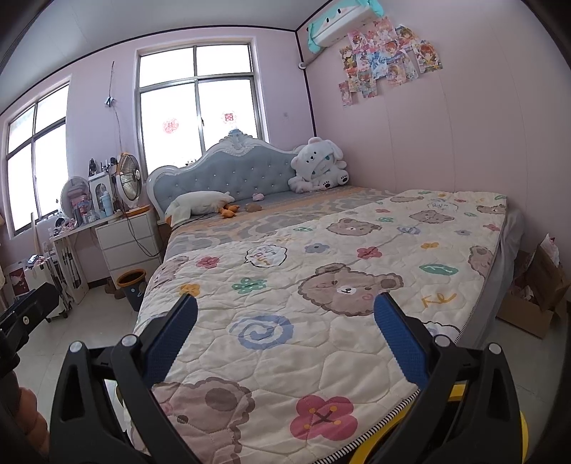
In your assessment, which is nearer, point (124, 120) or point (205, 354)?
point (205, 354)

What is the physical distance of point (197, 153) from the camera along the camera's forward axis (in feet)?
7.303

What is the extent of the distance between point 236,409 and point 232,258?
556mm

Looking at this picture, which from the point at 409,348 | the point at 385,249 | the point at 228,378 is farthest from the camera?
the point at 385,249

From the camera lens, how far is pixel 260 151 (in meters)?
2.277

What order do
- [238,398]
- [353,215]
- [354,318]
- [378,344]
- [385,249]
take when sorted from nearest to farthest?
[238,398], [378,344], [354,318], [385,249], [353,215]

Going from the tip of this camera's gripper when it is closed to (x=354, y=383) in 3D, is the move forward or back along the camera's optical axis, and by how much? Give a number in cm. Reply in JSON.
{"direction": "forward", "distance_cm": 10.8}

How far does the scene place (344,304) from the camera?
417mm

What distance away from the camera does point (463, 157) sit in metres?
1.095

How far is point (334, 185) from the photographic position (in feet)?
7.511

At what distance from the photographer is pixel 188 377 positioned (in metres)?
0.253

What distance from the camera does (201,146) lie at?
222.0 centimetres

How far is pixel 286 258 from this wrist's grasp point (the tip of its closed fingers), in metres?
0.558

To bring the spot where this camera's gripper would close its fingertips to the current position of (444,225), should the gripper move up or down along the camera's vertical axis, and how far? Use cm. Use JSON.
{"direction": "up", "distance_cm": 6.3}

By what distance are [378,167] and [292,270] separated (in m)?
1.706

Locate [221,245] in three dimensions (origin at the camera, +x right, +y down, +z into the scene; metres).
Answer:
(-0.271, 0.056, 0.884)

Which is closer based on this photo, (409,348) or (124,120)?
(409,348)

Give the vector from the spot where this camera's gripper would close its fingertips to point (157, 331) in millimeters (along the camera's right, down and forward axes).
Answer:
(-56, 5, -56)

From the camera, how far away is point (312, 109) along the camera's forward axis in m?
2.538

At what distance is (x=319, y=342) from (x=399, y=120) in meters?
1.849

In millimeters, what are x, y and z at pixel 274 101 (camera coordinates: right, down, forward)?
(-151, -1577, 2333)

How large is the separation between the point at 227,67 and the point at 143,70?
109.4 cm

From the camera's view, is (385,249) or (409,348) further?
(385,249)

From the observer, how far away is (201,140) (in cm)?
219.8

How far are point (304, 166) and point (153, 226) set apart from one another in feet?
5.379

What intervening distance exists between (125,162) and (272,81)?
192.4 cm

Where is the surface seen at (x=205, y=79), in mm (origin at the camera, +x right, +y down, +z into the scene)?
(-982, -1827, 2040)
